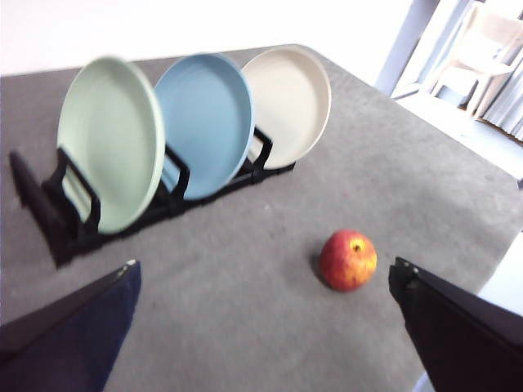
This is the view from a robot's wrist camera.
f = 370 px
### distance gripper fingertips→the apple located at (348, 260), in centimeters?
around 35.1 centimeters

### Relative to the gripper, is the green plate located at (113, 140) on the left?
yes

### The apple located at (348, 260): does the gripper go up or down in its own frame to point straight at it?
down

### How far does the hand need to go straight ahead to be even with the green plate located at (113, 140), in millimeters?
around 346 millimeters

